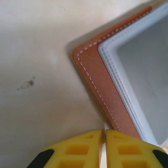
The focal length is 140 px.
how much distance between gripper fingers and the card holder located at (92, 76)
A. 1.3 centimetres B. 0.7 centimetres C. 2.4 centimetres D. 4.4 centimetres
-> D. 4.4 centimetres
